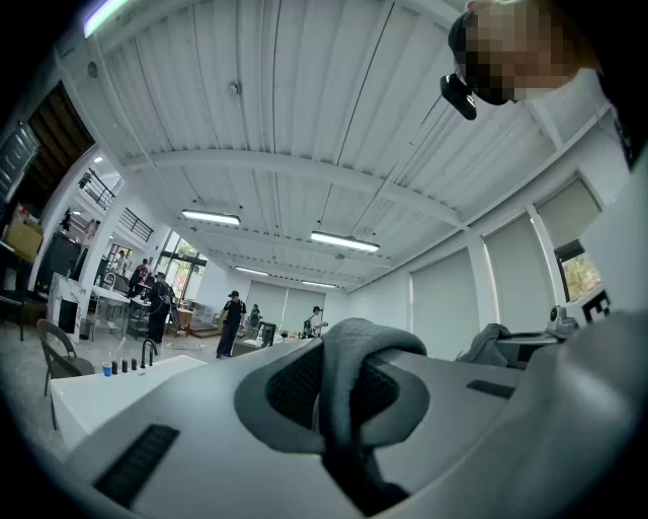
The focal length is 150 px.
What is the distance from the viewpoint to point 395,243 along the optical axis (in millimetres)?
2964

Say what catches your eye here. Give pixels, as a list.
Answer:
- cloth (350, 375)

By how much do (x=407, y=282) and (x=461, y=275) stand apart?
4.083 feet

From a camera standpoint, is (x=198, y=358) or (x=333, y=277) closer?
(x=198, y=358)

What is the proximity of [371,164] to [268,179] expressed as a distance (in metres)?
1.33

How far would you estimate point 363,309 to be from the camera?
4.81 m

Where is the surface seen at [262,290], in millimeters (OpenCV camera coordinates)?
(-1968, 870, 4430)

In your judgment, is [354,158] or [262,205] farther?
[262,205]

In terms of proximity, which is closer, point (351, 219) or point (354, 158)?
point (354, 158)

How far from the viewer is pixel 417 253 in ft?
9.10

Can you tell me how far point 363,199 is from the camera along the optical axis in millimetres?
2003

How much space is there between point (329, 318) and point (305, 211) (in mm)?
3397

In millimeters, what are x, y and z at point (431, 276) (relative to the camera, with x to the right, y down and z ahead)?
(2086, 285, 2709)

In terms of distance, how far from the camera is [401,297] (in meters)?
3.30

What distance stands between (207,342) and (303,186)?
189.90 inches

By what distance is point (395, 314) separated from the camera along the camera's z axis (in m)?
3.34

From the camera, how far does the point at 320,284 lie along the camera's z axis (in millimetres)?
4673

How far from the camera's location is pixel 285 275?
4598 millimetres
